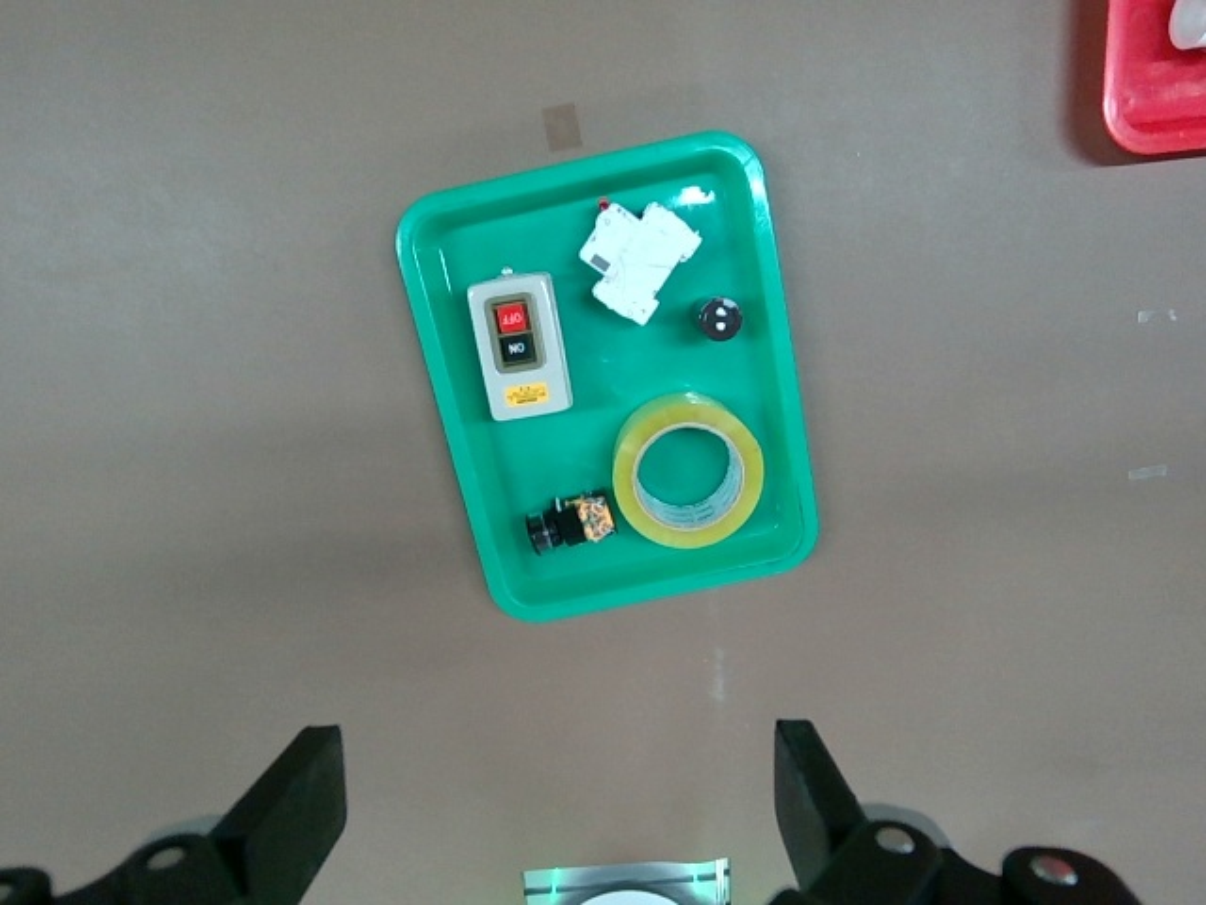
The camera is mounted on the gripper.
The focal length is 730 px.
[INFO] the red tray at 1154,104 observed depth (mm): 518
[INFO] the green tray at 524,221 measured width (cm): 26.4
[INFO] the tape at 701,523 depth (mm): 552
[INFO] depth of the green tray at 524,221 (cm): 53.4
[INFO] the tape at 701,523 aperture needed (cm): 11.5
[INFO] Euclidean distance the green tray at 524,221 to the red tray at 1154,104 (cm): 45.8
